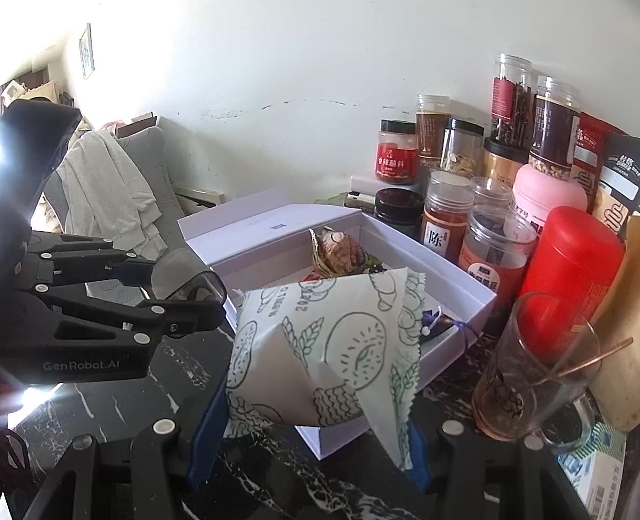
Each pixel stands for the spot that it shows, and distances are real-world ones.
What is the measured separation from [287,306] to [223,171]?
868 mm

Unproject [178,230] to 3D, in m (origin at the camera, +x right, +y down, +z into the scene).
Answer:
(-0.475, -0.108, 0.913)

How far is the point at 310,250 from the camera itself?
15.63 inches

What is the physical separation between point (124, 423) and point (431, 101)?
1.895ft

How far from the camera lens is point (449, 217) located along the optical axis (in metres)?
0.325

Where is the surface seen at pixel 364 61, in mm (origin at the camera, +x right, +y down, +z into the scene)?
(87, -377, 461)

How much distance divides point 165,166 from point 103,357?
0.991 metres

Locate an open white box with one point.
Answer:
[477,302]

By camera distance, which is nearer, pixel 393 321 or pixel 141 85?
pixel 393 321

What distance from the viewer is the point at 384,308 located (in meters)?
0.100

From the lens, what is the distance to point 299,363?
0.303ft

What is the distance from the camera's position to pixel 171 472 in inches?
2.15

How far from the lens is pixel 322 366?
0.296 feet

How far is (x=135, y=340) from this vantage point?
0.099 metres

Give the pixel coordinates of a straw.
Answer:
(596,358)

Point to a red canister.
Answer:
(569, 275)

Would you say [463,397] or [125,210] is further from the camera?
[125,210]

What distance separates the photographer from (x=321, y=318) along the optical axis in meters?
0.098

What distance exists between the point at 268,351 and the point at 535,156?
0.370m

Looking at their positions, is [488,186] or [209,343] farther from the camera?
[488,186]
